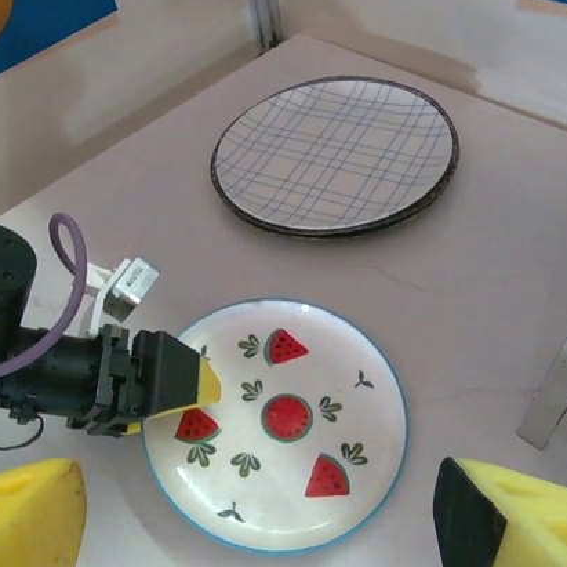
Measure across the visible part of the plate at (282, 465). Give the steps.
Physical span ≈ 20.5 cm
Opposite edges: (231, 544), (329, 312)
Span in the image = √((329 − 231)² + (544 − 312)²) = 252 px
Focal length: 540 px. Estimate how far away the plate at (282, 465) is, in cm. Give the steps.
Distance = focal length × physical span ÷ span in the image = 540 × 20.5 ÷ 252 = 43.9 cm
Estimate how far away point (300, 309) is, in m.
0.490
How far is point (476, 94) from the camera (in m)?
0.676
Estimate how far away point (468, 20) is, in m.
0.624
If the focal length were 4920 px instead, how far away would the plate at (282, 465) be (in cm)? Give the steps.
Distance = focal length × physical span ÷ span in the image = 4920 × 20.5 ÷ 252 = 400.2 cm
